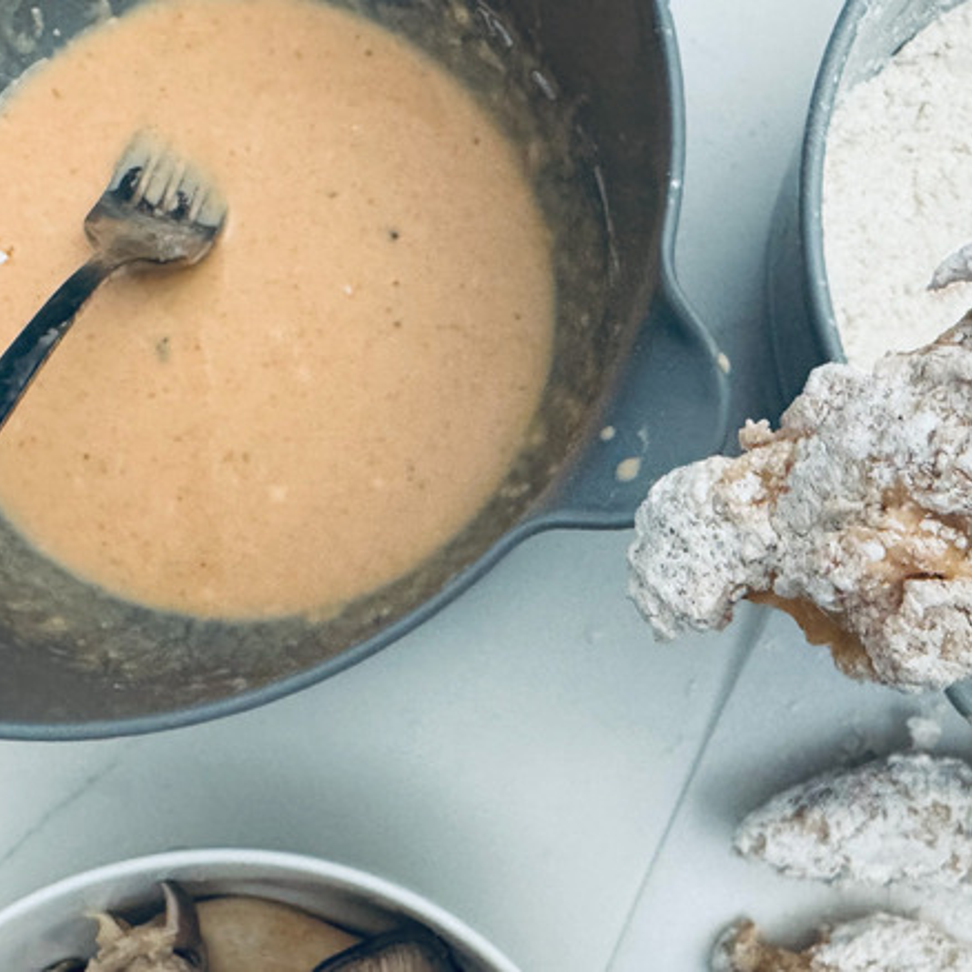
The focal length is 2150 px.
| range the fork tines seen at (165, 183) to the point at (957, 509) (m) | 0.195 |
| camera range to the fork tines seen at (165, 183) (m) | 0.437 |
| 3D dist the point at (491, 638) to the point at (653, 797) (m) | 0.049 |
| the point at (653, 797) distance from lens (m) | 0.461 |
| range to the point at (491, 638) (m) | 0.458 |
